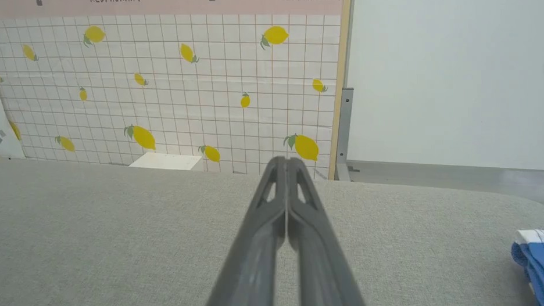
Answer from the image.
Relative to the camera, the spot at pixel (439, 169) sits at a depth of 1072 mm.
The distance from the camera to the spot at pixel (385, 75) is 955 mm.
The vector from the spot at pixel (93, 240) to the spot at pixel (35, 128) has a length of 1098 mm.
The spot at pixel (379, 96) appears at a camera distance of 987 mm.
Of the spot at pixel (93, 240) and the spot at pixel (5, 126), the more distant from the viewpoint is the spot at pixel (5, 126).
